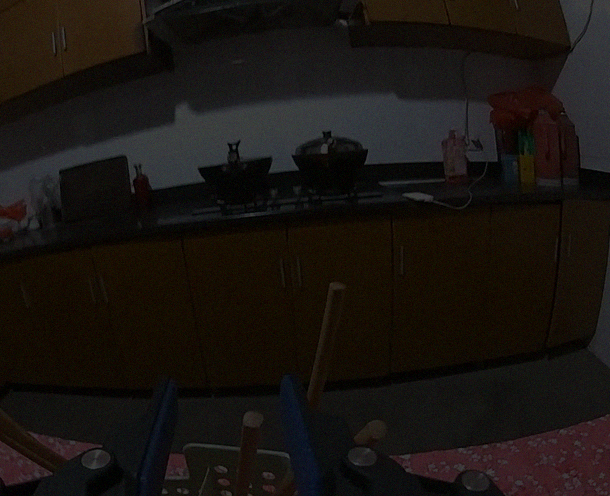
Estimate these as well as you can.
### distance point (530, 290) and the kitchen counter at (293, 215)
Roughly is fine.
Roughly 1.1 meters in a straight line.

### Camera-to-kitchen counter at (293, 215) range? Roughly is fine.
Maybe 1.3 meters.

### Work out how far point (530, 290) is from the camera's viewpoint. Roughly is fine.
1.4 meters, roughly.

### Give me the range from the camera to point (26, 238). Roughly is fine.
Close to 1.5 meters.

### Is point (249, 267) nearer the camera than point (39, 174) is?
yes

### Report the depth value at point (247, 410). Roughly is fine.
Depth: 1.4 meters.

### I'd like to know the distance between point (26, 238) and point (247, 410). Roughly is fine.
Approximately 1.3 meters.

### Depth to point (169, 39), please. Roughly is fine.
The camera is 1.6 meters from point (169, 39).

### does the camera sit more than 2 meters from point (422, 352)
no

